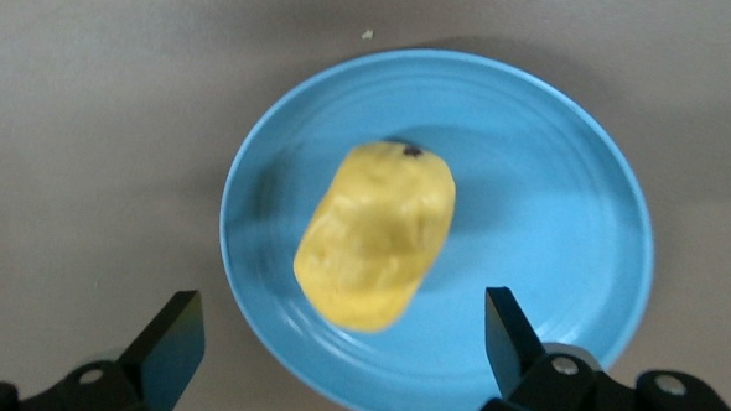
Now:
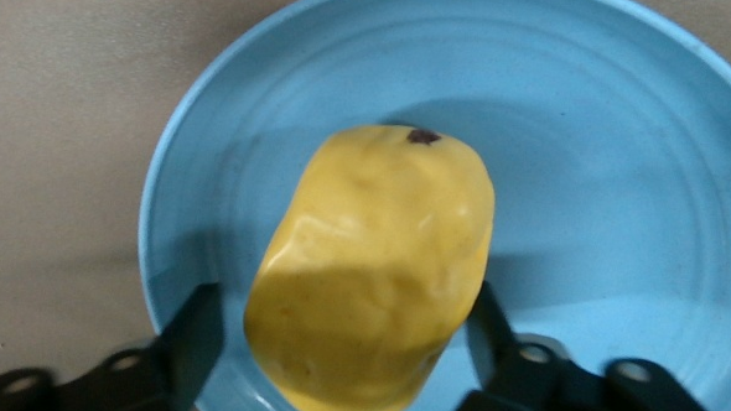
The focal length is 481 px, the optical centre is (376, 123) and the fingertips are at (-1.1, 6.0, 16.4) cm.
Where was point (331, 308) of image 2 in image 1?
[353, 253]
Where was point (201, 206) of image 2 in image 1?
[261, 185]
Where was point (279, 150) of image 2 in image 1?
[316, 151]
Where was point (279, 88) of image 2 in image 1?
[319, 113]
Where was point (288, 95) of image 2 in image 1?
[324, 118]
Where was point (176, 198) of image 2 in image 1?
[247, 179]
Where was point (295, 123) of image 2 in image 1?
[328, 135]
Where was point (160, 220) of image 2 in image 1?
[235, 193]
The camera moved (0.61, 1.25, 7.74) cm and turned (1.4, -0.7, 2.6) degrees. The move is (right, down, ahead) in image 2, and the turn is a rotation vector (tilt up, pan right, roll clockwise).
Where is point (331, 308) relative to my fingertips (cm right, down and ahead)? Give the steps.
Same point in image 1: (353, 253)
Lens distortion: small
With the camera's turn undone = (353, 253) rotated by (-1.4, 0.7, -2.6) degrees = (365, 266)
Disparity in y = 266 - 308 = -42 px
Pixels from centre = 266 - 123 = 143 px
Depth = (focal length × move down - pixels from centre × move ahead) / disparity = (481 × 1.25 - 143 × 7.74) / (-42) = (601.25 - 1106.82) / (-42) = -505.57 / (-42) = 12.0 cm
Right of the camera = (x - centre x) × depth / focal length = (331 - 376) × 12.0 / 481 = -1.1 cm
Down from the camera = (y - centre y) × depth / focal length = (308 - 123) × 12.0 / 481 = 4.6 cm
Offset = (right, down, depth) - fingertips = (-1.1, 4.6, 12.0) - (-1.1, 6.0, 16.4) = (0.0, -1.4, -4.4) cm
Is that point where the fingertips would close? maybe
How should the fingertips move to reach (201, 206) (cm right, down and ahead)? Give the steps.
Same point in image 1: (261, 185)
Lens distortion: small
With the camera's turn undone = (261, 185) rotated by (-1.4, 0.7, -2.6) degrees = (270, 202)
Disparity in x = 270 - 201 = 69 px
Pixels from centre = 270 - 376 = -106 px
Depth = (focal length × move right - pixels from centre × move ahead) / disparity = (481 × 0.61 - (-106) × 7.74) / 69 = (293.41 - (-820.44)) / 69 = 1113.85 / 69 = 16.1 cm
Right of the camera = (x - centre x) × depth / focal length = (201 - 376) × 16.1 / 481 = -5.9 cm
Down from the camera = (y - centre y) × depth / focal length = (206 - 123) × 16.1 / 481 = 2.8 cm
Offset = (right, down, depth) - fingertips = (-5.9, 2.8, 16.1) - (-1.1, 6.0, 16.4) = (-4.8, -3.2, -0.3) cm
Is that point where the fingertips would close? no
